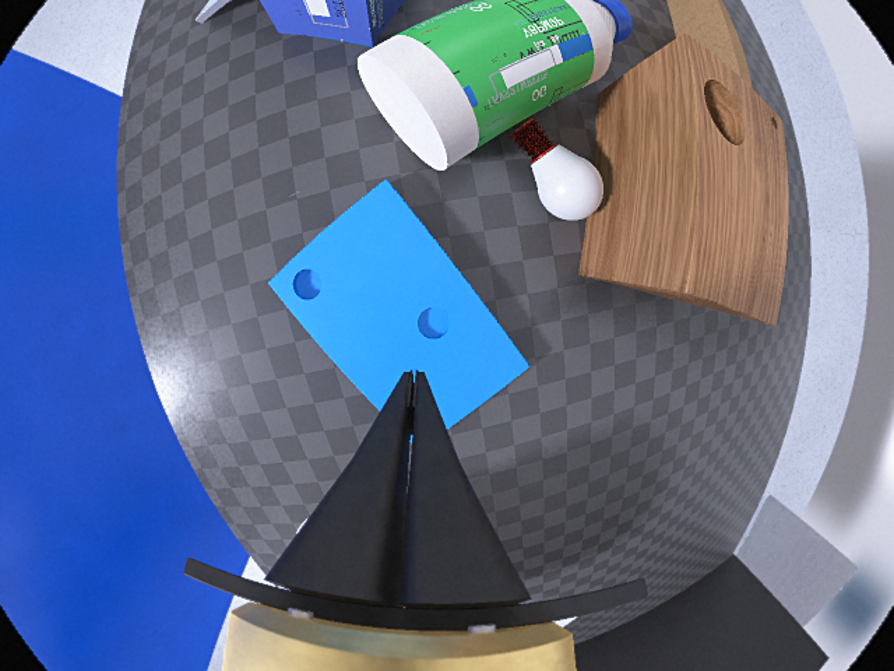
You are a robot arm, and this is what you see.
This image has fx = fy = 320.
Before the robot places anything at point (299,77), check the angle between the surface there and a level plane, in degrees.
0

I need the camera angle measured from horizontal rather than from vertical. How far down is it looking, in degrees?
75

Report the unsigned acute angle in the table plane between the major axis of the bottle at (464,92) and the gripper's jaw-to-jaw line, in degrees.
38

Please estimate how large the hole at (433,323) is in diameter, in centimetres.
1.5

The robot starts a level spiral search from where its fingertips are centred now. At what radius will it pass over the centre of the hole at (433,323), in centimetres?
1.8

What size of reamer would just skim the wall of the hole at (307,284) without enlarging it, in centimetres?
1.4

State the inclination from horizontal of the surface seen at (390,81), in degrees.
90

